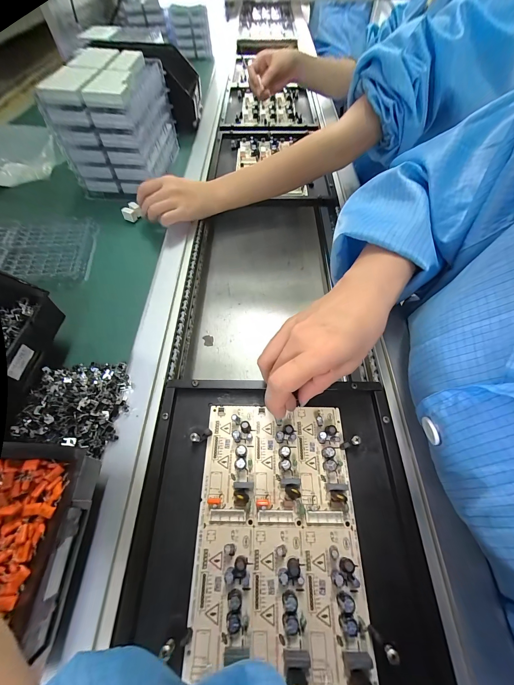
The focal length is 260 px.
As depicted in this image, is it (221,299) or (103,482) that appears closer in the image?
(103,482)

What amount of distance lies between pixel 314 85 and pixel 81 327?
706 millimetres

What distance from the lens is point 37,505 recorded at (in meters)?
0.181

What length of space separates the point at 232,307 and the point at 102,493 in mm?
329

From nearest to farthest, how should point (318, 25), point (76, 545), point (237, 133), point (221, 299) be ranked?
point (76, 545), point (221, 299), point (237, 133), point (318, 25)

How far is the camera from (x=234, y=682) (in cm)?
11.2

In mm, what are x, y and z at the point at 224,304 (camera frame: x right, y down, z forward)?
(-60, -70, 478)

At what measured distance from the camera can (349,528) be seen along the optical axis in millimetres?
225

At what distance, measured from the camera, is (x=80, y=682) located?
9.7cm

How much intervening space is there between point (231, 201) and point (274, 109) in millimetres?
411

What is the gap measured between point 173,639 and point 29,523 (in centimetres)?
13.1

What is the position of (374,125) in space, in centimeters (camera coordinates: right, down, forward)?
(16.1, -29.9, 35.8)

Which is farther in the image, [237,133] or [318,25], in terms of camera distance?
[318,25]

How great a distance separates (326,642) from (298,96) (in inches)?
37.92

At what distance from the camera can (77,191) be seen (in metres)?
0.430

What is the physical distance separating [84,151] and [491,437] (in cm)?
57.2

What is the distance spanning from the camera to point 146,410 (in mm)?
268

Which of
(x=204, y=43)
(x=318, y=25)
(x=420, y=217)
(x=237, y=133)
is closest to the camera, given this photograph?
(x=420, y=217)

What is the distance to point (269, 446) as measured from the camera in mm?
259

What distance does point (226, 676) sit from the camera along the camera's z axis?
11.2 centimetres

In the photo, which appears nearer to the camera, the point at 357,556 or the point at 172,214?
the point at 357,556

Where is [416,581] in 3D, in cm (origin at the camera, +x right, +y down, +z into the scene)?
(13.0, 19.5, 21.3)

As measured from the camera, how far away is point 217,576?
209mm
